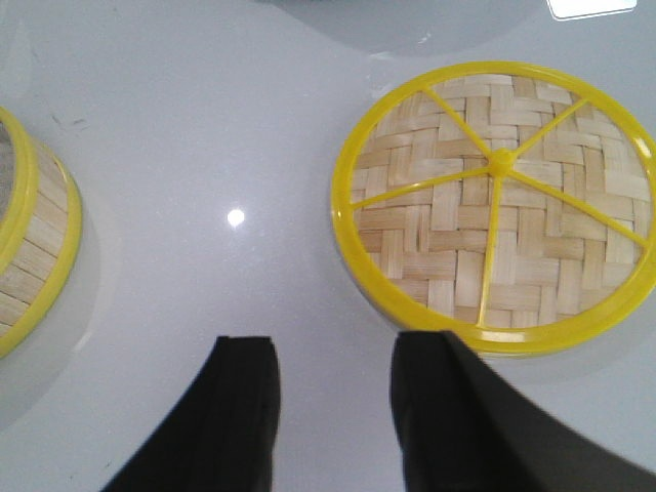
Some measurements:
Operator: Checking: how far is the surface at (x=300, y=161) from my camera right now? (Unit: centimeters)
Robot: That's 39 cm.
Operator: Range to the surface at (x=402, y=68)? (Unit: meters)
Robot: I'd estimate 0.42 m.
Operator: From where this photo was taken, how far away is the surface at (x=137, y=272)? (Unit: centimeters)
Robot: The depth is 37 cm.
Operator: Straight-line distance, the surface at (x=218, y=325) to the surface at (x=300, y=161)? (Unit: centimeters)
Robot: roughly 14 cm
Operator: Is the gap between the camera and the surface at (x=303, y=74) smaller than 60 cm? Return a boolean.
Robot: true
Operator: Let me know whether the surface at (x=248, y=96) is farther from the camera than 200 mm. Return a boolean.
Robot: true
